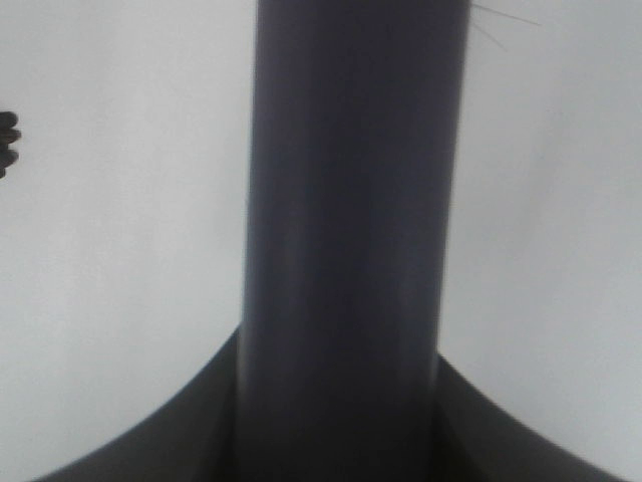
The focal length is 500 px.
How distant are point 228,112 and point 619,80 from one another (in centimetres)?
21.5

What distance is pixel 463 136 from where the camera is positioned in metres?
0.274

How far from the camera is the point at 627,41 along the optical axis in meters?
0.277

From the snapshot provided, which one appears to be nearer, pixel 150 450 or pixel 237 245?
pixel 150 450

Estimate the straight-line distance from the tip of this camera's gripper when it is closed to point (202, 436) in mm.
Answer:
52

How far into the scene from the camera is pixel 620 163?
0.294 m

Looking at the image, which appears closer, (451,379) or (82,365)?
(451,379)

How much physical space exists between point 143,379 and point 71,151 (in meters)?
0.126

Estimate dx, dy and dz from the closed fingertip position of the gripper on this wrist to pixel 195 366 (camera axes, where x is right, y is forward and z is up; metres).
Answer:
(-0.070, 0.159, -0.048)

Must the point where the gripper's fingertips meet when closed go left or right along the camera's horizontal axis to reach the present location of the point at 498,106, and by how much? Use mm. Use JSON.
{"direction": "right", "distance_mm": 96}

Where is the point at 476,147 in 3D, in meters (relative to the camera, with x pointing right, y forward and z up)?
(0.086, 0.277, 0.042)

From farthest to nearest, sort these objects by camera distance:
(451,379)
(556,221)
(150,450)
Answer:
(556,221) → (451,379) → (150,450)

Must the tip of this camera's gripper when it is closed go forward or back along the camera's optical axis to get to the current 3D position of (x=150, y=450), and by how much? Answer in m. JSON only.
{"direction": "back", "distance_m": 0.054}

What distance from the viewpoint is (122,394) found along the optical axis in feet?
0.907

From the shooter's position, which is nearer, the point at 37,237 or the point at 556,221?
the point at 37,237

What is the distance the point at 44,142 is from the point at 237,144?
0.295 feet

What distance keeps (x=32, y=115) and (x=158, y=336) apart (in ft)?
0.414

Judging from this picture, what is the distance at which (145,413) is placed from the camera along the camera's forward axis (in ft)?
0.924

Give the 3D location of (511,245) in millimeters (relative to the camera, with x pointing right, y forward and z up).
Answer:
(111, 295, -13)

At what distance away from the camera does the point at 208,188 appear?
0.258 meters

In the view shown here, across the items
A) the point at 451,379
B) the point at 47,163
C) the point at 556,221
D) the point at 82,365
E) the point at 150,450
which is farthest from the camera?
the point at 556,221

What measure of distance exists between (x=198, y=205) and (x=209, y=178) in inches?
0.60

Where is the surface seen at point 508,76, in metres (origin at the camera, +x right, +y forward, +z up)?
(0.100, 0.271, 0.079)

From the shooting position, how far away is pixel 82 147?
244mm

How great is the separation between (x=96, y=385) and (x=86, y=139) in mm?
131

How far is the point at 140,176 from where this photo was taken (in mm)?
251

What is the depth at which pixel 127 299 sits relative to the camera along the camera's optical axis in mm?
265
